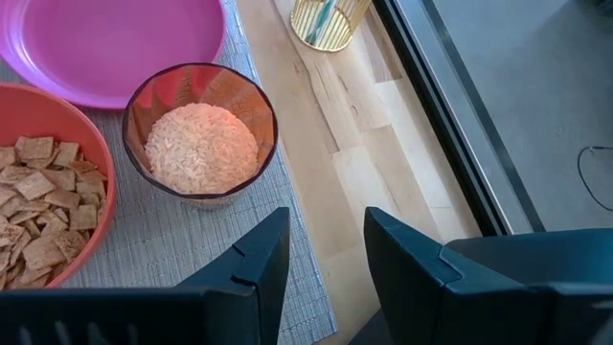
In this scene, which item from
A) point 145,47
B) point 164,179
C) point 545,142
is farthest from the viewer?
point 545,142

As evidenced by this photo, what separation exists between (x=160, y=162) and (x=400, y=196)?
0.244 metres

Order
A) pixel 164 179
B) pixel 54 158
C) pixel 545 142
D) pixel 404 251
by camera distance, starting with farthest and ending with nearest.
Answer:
pixel 545 142
pixel 54 158
pixel 164 179
pixel 404 251

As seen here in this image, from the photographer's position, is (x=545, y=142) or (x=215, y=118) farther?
(x=545, y=142)

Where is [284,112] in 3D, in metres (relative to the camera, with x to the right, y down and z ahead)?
(-0.020, -0.066, 0.336)

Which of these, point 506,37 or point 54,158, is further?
point 506,37

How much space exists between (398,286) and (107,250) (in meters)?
0.261

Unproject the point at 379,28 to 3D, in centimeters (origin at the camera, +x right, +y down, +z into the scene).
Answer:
(10.0, -19.1, 40.6)

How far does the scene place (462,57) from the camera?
65.93 inches

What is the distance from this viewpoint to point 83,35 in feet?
0.983

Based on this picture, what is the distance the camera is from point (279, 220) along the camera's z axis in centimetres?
9.1

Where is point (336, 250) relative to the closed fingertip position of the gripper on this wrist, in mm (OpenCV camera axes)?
(22, 57, 196)

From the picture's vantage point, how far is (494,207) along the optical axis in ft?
1.139

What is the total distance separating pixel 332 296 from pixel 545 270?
6.62 inches

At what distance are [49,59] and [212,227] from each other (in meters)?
0.216

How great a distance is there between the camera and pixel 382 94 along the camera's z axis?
0.375 metres

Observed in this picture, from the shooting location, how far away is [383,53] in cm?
39.5

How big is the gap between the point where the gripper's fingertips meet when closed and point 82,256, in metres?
0.157

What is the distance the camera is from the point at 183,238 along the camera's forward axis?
0.276 metres

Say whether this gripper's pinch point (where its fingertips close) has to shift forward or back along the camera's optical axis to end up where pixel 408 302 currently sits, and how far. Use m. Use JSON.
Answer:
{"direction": "back", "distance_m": 0.036}

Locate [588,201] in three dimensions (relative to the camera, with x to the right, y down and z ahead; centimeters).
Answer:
(146.0, 14.4, 157.4)

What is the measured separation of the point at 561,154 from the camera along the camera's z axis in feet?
5.342

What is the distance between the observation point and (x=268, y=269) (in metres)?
0.066

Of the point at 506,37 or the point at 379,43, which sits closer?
the point at 379,43

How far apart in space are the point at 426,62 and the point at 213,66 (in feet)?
0.949

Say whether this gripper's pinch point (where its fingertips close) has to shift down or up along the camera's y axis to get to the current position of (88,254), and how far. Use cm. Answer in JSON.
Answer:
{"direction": "down", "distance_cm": 3.0}

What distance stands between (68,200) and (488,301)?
276mm
